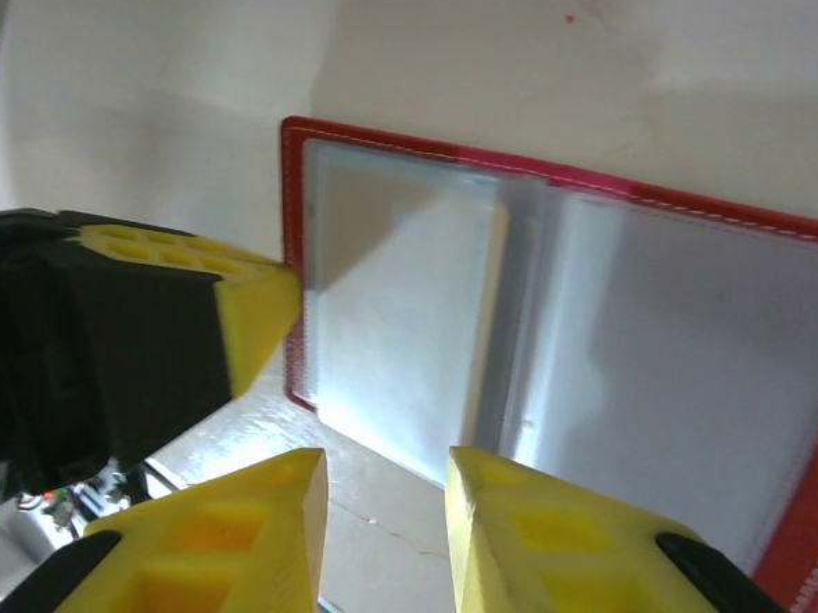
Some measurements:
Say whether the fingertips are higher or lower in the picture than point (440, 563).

higher

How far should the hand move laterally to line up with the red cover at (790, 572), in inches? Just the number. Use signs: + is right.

3

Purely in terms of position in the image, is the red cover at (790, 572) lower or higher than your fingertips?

lower

